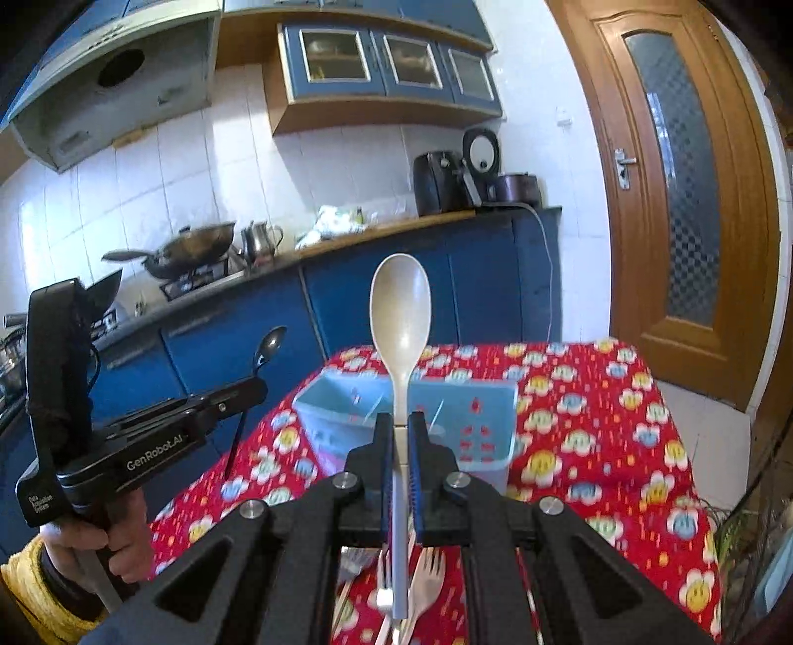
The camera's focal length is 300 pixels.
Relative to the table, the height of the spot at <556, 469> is 0.0 centimeters.
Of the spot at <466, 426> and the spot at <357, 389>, the spot at <466, 426> is lower.
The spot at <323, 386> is 9.8 centimeters above the table.
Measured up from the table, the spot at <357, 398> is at 8.0 centimeters.
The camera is 24.3 centimeters above the table.
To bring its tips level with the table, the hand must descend 15.8 centimeters.
